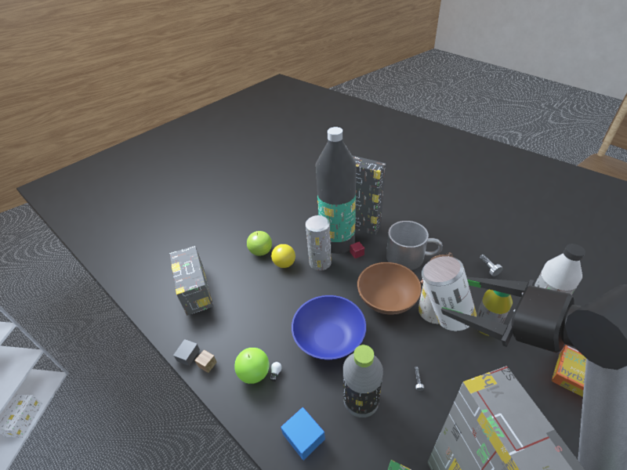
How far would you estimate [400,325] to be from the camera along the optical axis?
0.792m

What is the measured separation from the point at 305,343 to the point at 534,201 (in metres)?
0.755

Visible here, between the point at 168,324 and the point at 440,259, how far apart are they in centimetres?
57.9

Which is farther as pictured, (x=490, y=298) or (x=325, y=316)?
(x=325, y=316)

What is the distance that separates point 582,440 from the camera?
46.4cm

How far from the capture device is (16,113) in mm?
2263

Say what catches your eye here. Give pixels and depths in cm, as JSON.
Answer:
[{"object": "mug", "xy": [409, 237], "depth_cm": 94.3}, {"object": "can", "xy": [448, 290], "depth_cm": 59.9}, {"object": "box", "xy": [190, 280], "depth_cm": 81.5}, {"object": "bowl", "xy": [328, 327], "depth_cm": 79.5}]

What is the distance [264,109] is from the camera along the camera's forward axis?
5.186 feet

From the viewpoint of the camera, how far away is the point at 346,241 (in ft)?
3.054

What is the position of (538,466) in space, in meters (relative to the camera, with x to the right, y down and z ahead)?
(0.209, 0.216, 0.357)

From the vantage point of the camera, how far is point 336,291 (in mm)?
866

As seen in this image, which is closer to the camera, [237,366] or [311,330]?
[237,366]

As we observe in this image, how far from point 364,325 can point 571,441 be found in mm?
377

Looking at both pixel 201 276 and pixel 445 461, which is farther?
pixel 201 276

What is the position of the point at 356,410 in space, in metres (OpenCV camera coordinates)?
(0.072, 0.296, 0.647)

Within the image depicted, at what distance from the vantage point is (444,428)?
1.649 ft

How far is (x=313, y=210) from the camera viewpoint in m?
1.083

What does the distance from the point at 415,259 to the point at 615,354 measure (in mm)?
516
